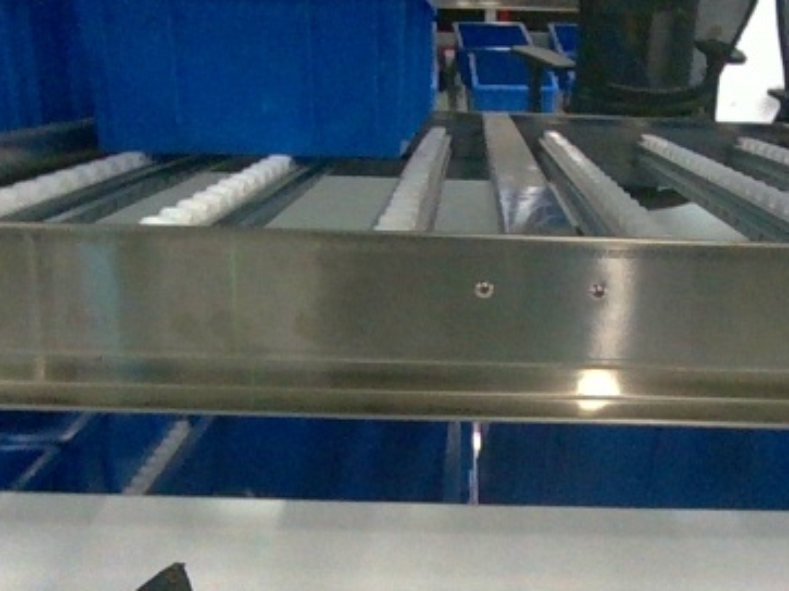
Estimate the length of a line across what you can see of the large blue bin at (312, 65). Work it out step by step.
Real size ≈ 34.7 cm
Opposite edges: (92, 59), (433, 69)
Apparent size = √((433 − 92)² + (69 − 59)²) = 341 px
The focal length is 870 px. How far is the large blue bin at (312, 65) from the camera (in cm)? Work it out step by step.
Distance = focal length × real size ÷ apparent size = 870 × 34.7 ÷ 341 = 88.5 cm
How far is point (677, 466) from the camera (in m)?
0.847
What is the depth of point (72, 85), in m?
0.974
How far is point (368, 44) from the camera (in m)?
0.873
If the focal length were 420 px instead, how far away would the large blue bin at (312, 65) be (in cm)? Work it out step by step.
Distance = focal length × real size ÷ apparent size = 420 × 34.7 ÷ 341 = 42.7 cm
